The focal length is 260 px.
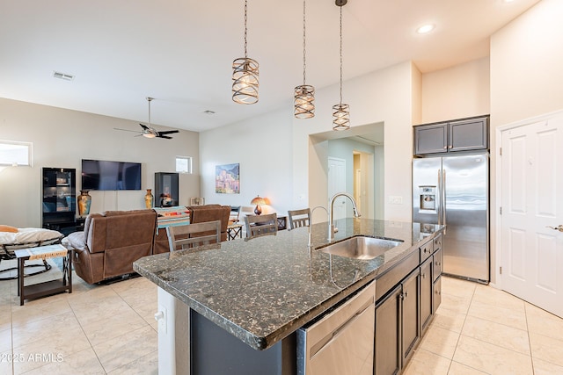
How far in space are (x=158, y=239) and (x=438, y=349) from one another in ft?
12.1

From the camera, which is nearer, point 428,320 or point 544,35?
point 428,320

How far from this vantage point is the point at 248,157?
7191 mm

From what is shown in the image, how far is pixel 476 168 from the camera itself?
355cm

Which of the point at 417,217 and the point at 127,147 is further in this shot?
the point at 127,147

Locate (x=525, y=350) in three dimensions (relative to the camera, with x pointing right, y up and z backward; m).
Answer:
(2.01, -1.35, -2.14)

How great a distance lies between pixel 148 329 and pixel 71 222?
16.3 ft

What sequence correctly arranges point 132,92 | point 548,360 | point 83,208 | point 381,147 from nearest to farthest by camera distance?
point 548,360, point 132,92, point 83,208, point 381,147

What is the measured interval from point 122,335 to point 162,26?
3442 mm

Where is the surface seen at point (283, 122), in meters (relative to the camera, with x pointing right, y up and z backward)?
(0.05, 1.58, -6.30)

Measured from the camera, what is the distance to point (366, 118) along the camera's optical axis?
445 centimetres

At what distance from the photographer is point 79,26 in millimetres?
3141

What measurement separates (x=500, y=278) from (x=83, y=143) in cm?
876

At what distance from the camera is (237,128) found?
7535mm

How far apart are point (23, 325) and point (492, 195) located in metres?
5.58

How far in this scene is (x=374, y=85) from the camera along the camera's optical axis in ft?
14.4

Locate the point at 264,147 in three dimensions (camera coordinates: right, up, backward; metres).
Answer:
(-0.45, 1.05, -6.76)

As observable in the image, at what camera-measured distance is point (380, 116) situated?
4.30 metres

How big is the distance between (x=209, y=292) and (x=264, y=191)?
572 cm

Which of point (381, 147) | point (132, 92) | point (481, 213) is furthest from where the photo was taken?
point (381, 147)

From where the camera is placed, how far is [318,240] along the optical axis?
2104mm

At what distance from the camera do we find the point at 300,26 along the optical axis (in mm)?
3205

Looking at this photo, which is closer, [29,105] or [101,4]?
[101,4]
